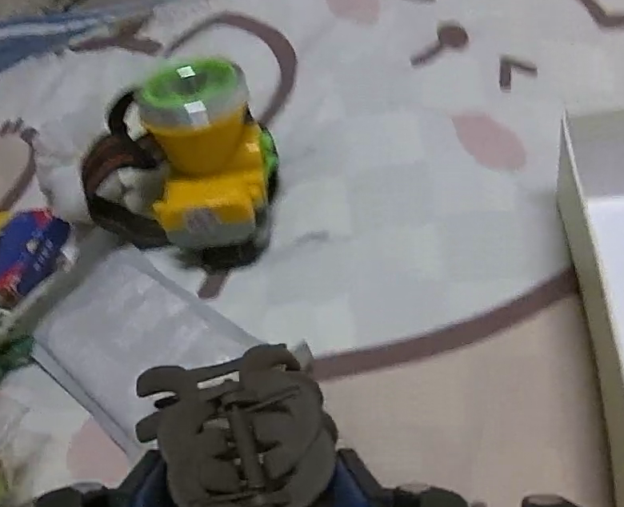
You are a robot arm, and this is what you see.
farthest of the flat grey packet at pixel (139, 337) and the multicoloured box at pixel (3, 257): The multicoloured box
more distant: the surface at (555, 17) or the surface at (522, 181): The surface at (555, 17)
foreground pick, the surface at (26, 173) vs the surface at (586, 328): The surface at (586, 328)
